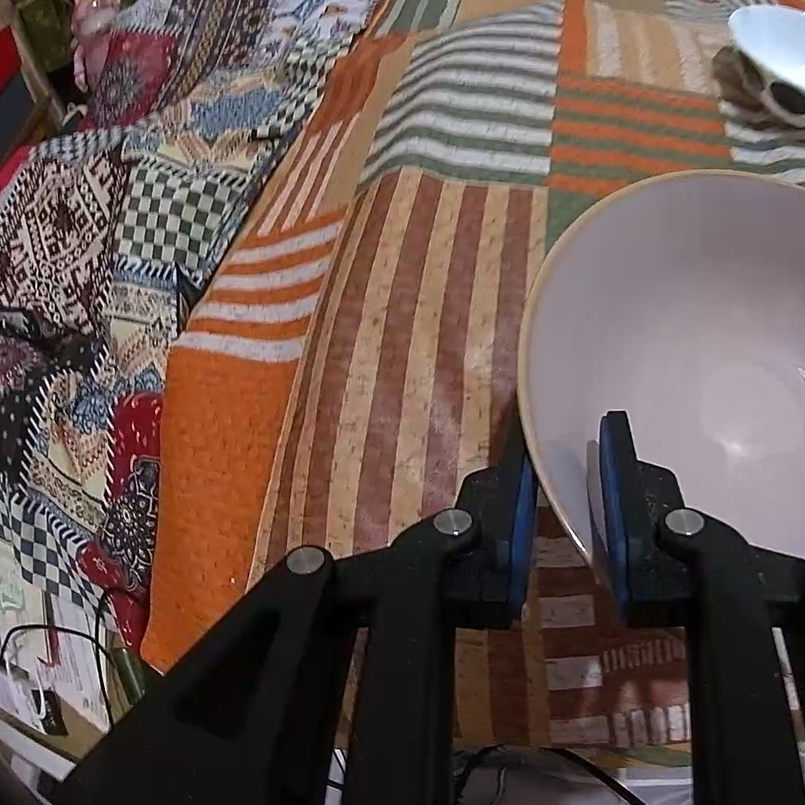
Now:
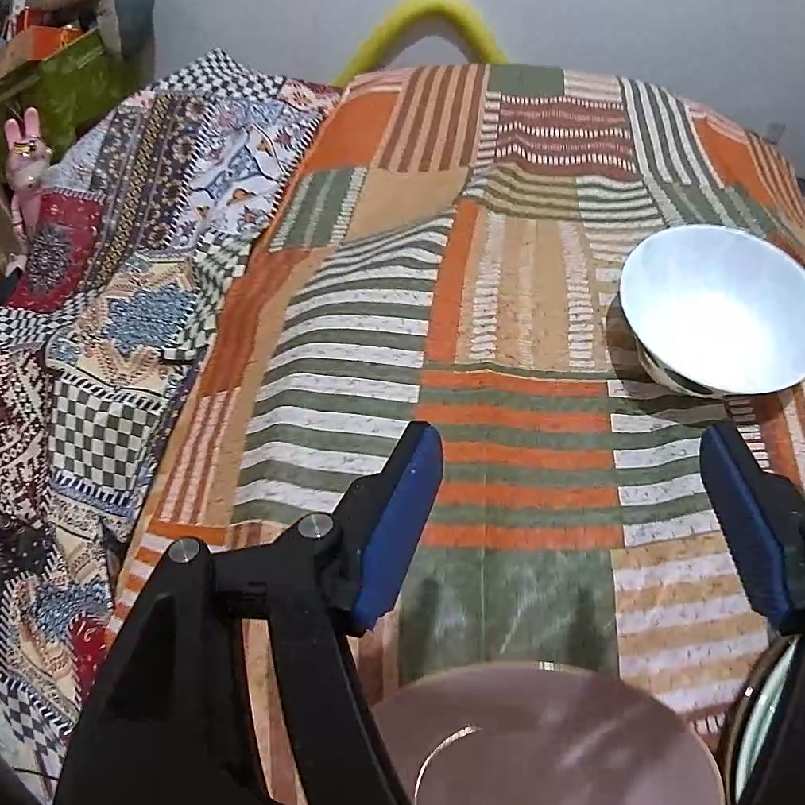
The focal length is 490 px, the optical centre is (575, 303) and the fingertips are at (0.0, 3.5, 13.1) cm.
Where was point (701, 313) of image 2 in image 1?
[797, 59]
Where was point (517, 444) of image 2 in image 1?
[646, 131]
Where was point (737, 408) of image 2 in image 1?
out of view
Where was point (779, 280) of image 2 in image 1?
out of view
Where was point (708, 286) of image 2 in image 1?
[799, 49]
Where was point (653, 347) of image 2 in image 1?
[764, 63]
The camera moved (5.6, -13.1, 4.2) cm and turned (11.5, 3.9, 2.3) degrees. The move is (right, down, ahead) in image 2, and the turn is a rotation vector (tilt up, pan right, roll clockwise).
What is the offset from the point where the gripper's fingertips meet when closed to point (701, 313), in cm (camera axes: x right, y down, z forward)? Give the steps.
Same point in image 1: (797, 59)
Lens distortion: too large to triangulate
Depth: about 35.4 cm
Right of the camera: about 9.3 cm
Down from the camera: about 0.8 cm
From the fingertips = (right, down, depth) - fingertips = (9.3, 0.8, 35.4) - (0.0, 3.5, 13.1) = (9.3, -2.7, 22.3) cm
Would closing now pinch that exact spot? no
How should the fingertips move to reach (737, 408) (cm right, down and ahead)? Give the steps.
Same point in image 1: out of view, so can't triangulate
Depth: about 30.0 cm
Right of the camera: about 10.5 cm
Down from the camera: about 6.8 cm
From the fingertips = (right, down, depth) - fingertips = (10.5, 6.8, 30.0) - (0.0, 3.5, 13.1) = (10.5, 3.3, 16.9) cm
Would closing now pinch that exact spot? no
